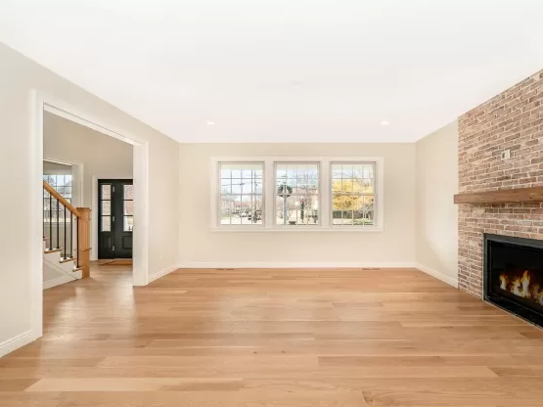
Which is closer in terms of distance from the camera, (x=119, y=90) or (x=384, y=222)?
(x=119, y=90)

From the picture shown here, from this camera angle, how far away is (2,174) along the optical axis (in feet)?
9.10

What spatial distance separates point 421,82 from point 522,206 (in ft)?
5.61

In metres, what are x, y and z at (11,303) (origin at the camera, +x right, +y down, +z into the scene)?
(-2.16, 0.84, 2.83)

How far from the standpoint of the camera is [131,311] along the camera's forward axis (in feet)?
12.7

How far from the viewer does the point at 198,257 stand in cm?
645

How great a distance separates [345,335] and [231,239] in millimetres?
3808

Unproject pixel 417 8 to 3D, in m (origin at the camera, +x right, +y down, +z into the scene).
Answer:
(0.99, -1.32, 2.11)

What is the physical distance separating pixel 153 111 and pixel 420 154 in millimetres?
4693

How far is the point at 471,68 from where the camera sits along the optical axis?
2964mm

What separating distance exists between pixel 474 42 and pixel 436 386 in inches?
104

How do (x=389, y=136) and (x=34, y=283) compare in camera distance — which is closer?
(x=34, y=283)

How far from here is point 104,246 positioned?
787 cm

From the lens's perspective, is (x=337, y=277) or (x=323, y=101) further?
(x=337, y=277)

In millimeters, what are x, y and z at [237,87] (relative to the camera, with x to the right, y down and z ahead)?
(-364, -1276, 3592)

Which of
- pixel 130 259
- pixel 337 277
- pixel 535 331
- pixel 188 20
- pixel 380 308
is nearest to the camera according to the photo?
pixel 188 20

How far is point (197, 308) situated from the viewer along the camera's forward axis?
3.90m

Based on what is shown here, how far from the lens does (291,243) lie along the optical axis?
6.34 m

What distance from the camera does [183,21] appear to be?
239 cm

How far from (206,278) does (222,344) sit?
2762 mm

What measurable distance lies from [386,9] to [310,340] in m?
2.70

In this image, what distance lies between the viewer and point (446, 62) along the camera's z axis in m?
2.84

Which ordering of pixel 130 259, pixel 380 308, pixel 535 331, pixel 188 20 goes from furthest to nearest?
pixel 130 259
pixel 380 308
pixel 535 331
pixel 188 20
